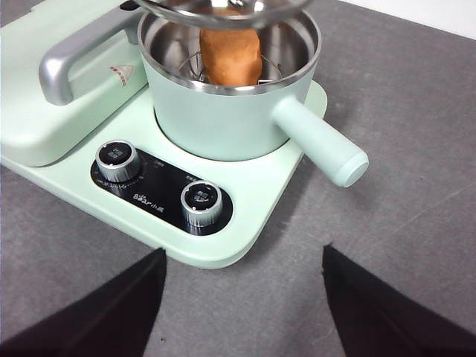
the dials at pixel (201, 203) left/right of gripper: left
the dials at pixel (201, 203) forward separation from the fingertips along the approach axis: 13.6 centimeters
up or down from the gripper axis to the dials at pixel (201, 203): down
